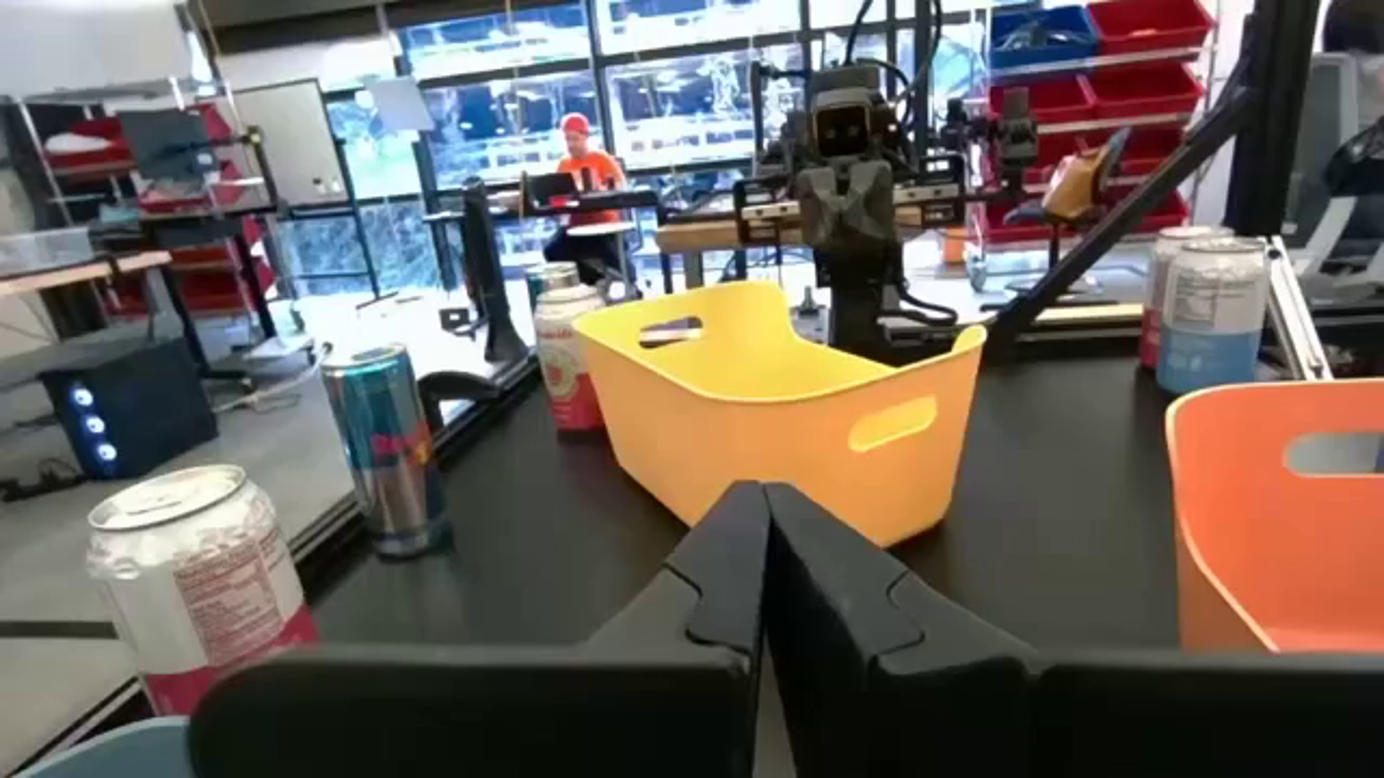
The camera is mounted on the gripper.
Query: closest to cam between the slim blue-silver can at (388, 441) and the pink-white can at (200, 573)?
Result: The pink-white can is closer.
